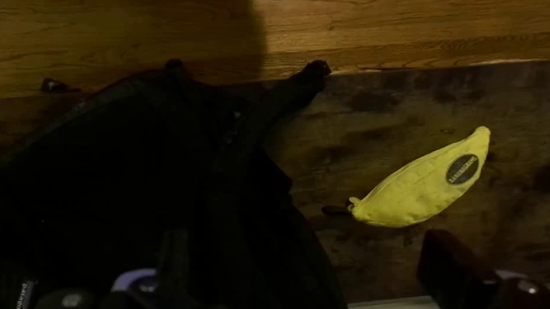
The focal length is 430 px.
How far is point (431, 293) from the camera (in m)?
0.155
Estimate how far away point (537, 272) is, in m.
0.696
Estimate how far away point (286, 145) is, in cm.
60.1
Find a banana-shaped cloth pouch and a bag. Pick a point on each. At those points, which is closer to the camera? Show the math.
Banana-shaped cloth pouch: pixel (422, 188), depth ~ 58.2 cm
Bag: pixel (145, 175), depth ~ 51.3 cm
Comparison: 51.3 < 58.2
Closer: bag
